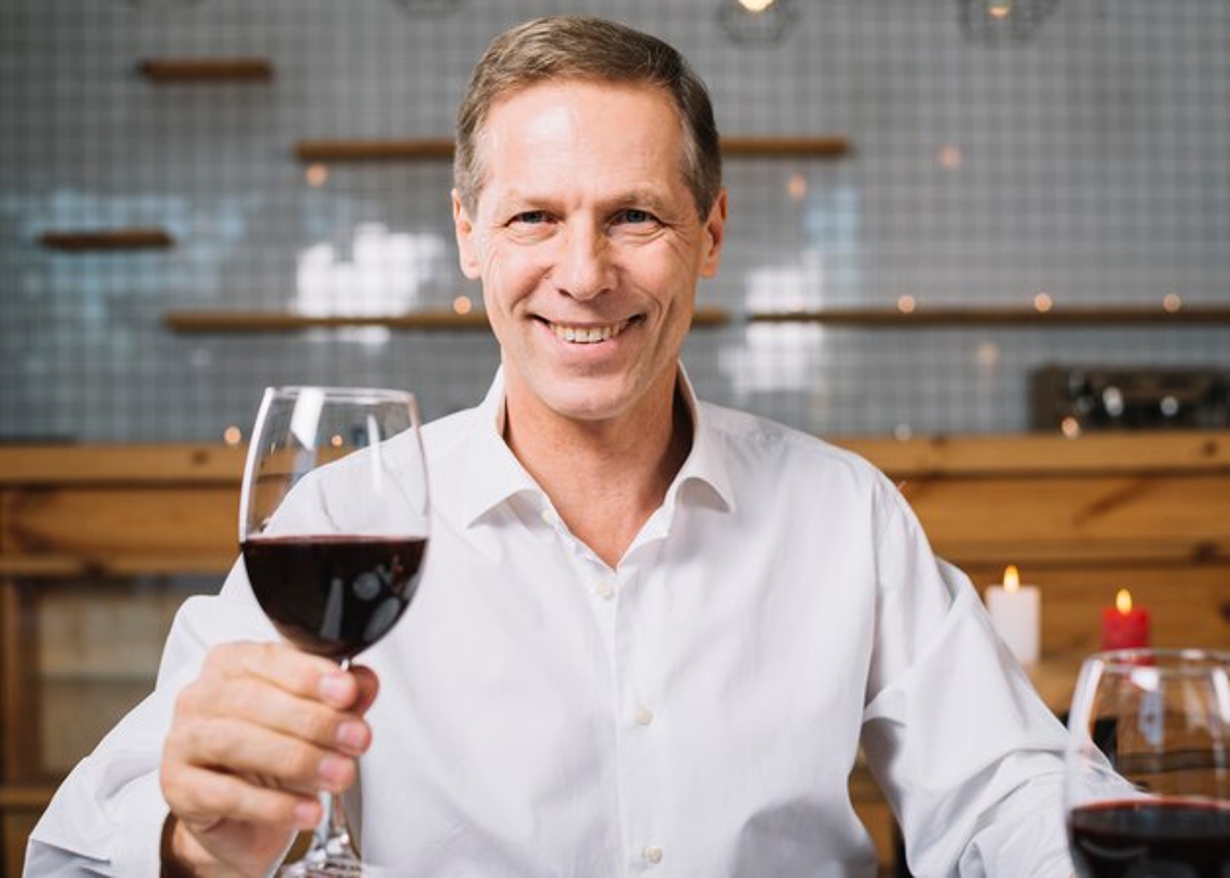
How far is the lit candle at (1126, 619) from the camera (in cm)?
180.4
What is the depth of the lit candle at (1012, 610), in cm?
197.4
